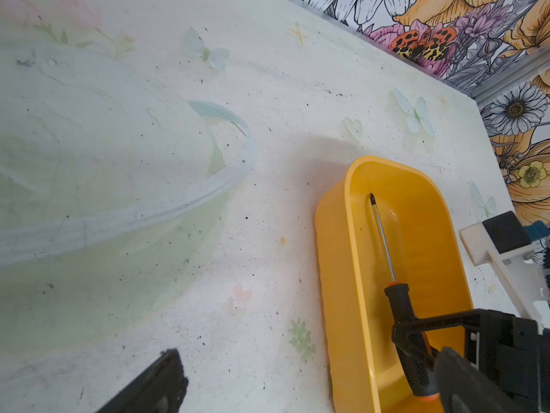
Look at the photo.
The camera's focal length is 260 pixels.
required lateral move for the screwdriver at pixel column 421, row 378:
Right.
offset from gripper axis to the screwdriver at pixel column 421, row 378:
Right 10.1 centimeters and down 13.8 centimeters.
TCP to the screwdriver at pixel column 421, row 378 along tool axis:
8.6 centimeters.
